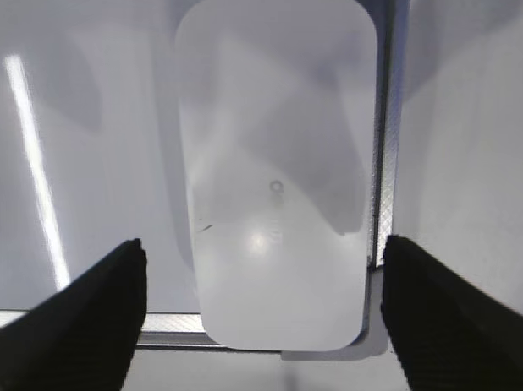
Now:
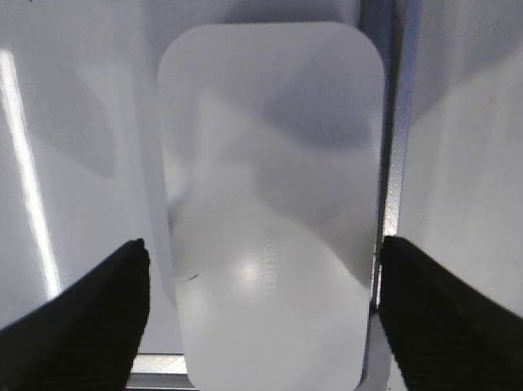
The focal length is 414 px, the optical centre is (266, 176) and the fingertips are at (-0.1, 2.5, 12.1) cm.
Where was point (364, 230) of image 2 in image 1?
[359, 198]
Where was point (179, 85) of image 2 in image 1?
[195, 49]
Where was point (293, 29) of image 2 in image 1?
out of view
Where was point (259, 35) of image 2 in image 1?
[267, 3]
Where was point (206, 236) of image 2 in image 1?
[218, 189]
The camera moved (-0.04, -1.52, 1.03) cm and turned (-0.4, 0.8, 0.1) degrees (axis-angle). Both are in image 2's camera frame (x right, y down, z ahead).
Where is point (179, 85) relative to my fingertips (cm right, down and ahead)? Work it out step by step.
Same point in image 1: (195, 49)
Lens distortion: small
With the camera's turn undone = (195, 49) rotated by (0.4, -0.8, -0.1) degrees = (189, 46)
Parallax in y = 46 - 85 = -39 px
Pixels from centre = 46 - 176 = -130 px
Depth = (focal length * move down - pixels from centre * move ahead) / parallax = (414 * (-1.52) - (-130) * 1.03) / (-39) = (-629.28 - (-133.9)) / (-39) = -495.38 / (-39) = 12.7 cm
Right of the camera = (x - centre x) * depth / focal length = (179 - 266) * 12.7 / 414 = -2.7 cm
Down from the camera = (y - centre y) * depth / focal length = (85 - 176) * 12.7 / 414 = -2.8 cm
From the fingertips = (right, down, depth) - fingertips = (-2.7, -2.8, 12.7) - (-0.1, 2.5, 12.1) = (-2.6, -5.3, 0.6) cm
Between the fingers? no
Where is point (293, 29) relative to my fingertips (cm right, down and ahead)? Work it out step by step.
Same point in image 1: out of view, so can't triangulate
Depth by eye: about 11.5 cm
Right of the camera = (x - centre x) * depth / focal length = (293 - 266) * 11.5 / 414 = 0.8 cm
Down from the camera = (y - centre y) * depth / focal length = (29 - 176) * 11.5 / 414 = -4.1 cm
From the fingertips = (right, down, depth) - fingertips = (0.8, -4.1, 11.5) - (-0.1, 2.5, 12.1) = (0.9, -6.6, -0.6) cm
Between the fingers? no
